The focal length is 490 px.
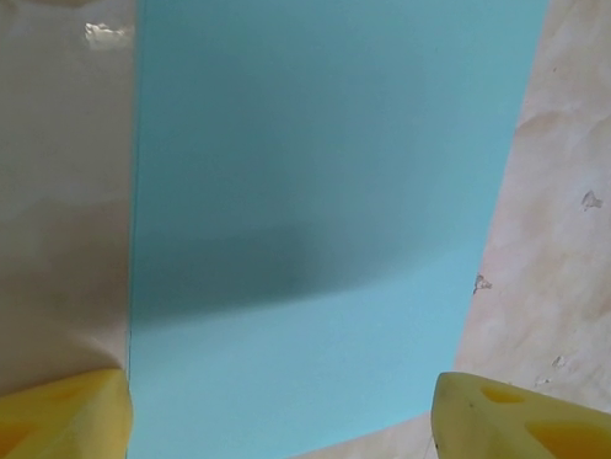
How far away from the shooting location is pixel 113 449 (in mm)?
85

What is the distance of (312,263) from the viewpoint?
4.23 inches

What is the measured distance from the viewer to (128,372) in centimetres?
9.2

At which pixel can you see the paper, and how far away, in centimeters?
[325, 165], 9.9 centimeters

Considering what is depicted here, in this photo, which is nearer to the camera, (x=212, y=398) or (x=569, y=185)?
(x=212, y=398)

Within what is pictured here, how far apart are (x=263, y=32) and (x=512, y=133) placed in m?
0.08

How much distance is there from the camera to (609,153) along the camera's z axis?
159 millimetres

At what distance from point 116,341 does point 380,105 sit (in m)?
0.07

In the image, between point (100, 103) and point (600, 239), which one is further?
point (600, 239)

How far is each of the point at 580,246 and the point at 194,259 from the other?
14.2 centimetres

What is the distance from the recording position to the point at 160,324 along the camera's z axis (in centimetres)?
9.2

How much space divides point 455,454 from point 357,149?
0.06 meters

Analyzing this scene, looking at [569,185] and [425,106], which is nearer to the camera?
[425,106]

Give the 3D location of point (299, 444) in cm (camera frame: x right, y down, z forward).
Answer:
(-0.2, 5.7, 12.8)

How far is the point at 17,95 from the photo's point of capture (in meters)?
0.07

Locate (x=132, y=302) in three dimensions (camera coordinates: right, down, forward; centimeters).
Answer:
(-3.2, 1.3, 8.7)

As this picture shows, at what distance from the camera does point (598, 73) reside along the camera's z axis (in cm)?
13.9

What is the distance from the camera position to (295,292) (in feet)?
0.35
